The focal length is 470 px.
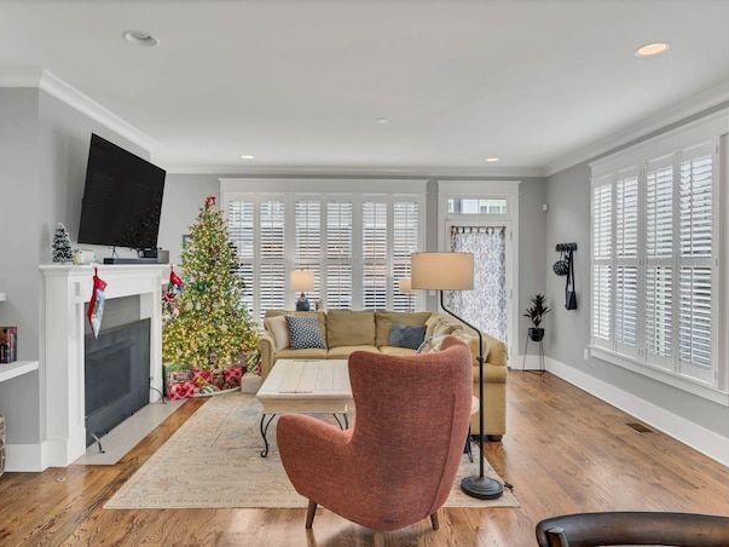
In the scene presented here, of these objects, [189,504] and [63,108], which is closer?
[189,504]

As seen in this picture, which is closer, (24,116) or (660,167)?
(24,116)

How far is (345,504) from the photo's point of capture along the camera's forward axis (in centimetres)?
224

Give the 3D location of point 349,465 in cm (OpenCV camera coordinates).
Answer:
(-7, 89, 218)

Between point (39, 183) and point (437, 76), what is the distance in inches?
115

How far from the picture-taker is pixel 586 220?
18.1 feet

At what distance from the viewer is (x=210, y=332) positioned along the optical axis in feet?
17.8

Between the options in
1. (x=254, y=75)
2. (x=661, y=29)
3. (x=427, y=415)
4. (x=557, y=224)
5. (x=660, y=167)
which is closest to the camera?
(x=427, y=415)

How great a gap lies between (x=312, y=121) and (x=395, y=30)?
6.11ft

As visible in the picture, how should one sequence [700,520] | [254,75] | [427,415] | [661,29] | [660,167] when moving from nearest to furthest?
1. [700,520]
2. [427,415]
3. [661,29]
4. [254,75]
5. [660,167]

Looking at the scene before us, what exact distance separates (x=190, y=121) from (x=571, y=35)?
3.28m

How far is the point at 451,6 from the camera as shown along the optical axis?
7.74ft

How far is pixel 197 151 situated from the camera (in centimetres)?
562

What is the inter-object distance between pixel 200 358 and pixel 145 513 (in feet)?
9.09

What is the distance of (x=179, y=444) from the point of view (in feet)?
12.4

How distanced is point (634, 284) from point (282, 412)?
353 centimetres

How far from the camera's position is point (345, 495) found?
87.7 inches

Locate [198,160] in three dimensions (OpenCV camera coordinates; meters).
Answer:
(-2.13, -1.46, 6.10)

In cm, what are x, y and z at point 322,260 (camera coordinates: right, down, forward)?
(-59, -18, 658)

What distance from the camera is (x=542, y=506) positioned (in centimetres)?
281

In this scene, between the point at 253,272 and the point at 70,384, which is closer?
the point at 70,384

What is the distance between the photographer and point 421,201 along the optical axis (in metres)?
6.64

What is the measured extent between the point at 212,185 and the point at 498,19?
16.1 ft
